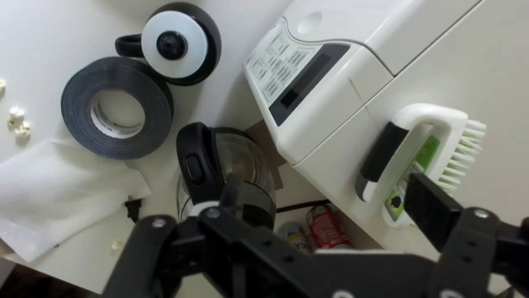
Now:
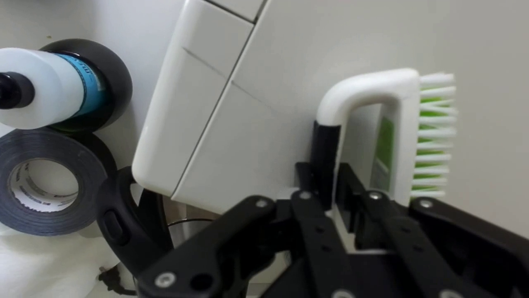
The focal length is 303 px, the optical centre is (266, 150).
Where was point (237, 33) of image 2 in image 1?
[382, 79]
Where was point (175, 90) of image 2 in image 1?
[331, 101]
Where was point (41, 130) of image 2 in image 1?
[133, 68]
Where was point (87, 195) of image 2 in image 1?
[148, 133]
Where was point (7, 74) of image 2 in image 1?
[180, 35]
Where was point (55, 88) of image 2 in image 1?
[200, 54]
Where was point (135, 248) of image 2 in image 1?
[205, 189]
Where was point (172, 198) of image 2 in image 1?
[294, 166]
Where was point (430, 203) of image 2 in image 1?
on the gripper
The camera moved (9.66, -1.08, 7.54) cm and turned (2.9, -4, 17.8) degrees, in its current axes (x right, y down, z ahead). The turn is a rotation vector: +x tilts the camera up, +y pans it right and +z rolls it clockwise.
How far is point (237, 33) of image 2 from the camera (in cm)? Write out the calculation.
Same point in image 1: (382, 79)
Lens distortion: small
Without the rotation = (382, 79) rotated by (-2.9, 4, -17.8) degrees = (379, 57)
Parallax in x = 379 − 237 = 142 px
Pixels from centre = 379 − 266 = 113 px
Depth = (focal length × move right − pixels from centre × move ahead) / parallax = (303 × 9.66 − 113 × 7.54) / 142 = (2926.98 − 852.02) / 142 = 2074.96 / 142 = 14.6 cm
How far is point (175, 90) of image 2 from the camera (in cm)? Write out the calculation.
Same point in image 1: (331, 101)
Lens distortion: small
Without the rotation = (331, 101) rotated by (-2.9, 4, -17.8) degrees = (336, 95)
Parallax in x = 336 − 175 = 161 px
Pixels from centre = 336 − 266 = 70 px
Depth = (focal length × move right − pixels from centre × move ahead) / parallax = (303 × 9.66 − 70 × 7.54) / 161 = (2926.98 − 527.8) / 161 = 2399.18 / 161 = 14.9 cm
